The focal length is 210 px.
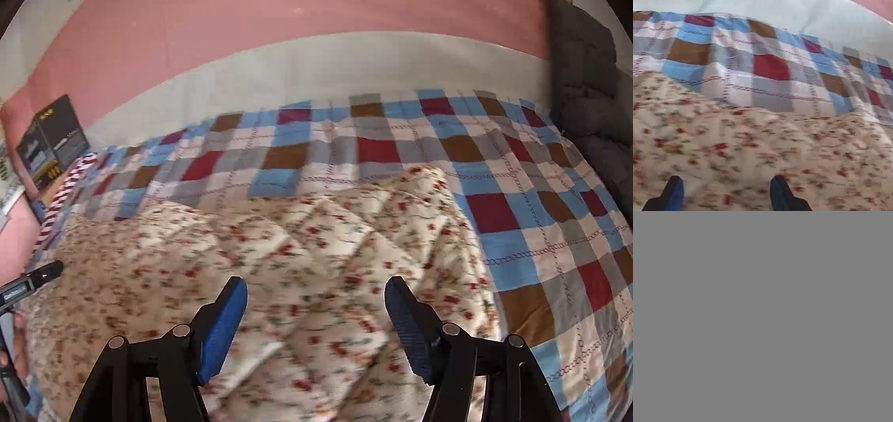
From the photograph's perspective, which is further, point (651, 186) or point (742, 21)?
point (742, 21)

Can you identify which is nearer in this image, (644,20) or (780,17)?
(644,20)

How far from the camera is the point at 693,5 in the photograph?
484mm

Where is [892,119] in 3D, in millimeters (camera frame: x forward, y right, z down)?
(459, 342, 26)

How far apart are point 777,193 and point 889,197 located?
120 mm

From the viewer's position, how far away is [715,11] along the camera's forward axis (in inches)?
19.98

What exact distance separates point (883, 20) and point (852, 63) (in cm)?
21.4

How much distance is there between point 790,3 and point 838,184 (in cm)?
51.4

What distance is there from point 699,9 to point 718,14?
5.6cm

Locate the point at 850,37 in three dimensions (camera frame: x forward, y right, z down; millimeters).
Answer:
(607, 293, -225)

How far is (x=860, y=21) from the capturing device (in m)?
0.570

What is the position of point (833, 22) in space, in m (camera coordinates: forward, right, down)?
(0.570, 0.223, -0.256)

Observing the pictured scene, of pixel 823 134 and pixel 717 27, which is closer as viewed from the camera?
pixel 823 134

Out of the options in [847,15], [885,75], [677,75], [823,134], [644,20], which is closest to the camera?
[823,134]

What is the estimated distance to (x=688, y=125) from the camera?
14.5cm

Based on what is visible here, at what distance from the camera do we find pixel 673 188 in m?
0.090

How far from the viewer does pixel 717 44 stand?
1.273ft

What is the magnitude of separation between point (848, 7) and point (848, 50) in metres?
0.145

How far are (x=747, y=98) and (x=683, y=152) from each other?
19.2 centimetres

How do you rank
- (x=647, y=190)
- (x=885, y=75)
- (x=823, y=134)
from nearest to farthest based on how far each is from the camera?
(x=647, y=190) < (x=823, y=134) < (x=885, y=75)

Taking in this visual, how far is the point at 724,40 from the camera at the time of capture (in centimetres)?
40.7

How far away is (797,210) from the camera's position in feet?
0.274

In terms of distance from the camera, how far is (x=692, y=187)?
0.113m
